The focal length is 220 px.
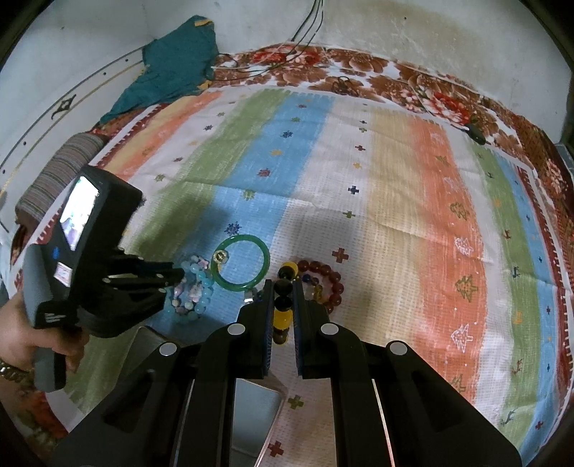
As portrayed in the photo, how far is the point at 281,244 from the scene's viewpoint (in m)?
0.270

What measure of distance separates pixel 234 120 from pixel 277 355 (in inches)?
18.36

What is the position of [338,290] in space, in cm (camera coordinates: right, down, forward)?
(5.7, 6.1, 23.2)

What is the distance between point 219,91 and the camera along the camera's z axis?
56.9 cm

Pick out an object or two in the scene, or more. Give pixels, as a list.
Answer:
- yellow-and-dark bead bracelet (283, 305)

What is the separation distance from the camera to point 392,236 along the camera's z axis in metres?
0.264

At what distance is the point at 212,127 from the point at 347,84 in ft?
1.383

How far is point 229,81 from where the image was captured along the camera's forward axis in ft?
2.004

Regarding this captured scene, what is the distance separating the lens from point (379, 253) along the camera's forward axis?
25.3 centimetres

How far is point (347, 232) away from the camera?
0.888 ft

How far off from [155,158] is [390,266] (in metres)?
0.480

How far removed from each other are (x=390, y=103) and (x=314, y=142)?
32.0cm

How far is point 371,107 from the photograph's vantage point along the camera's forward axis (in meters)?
0.467

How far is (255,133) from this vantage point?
412 millimetres

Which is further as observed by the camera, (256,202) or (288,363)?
(256,202)

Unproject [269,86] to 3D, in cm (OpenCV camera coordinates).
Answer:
(-4.9, -44.4, 55.2)

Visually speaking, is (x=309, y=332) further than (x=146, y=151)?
No
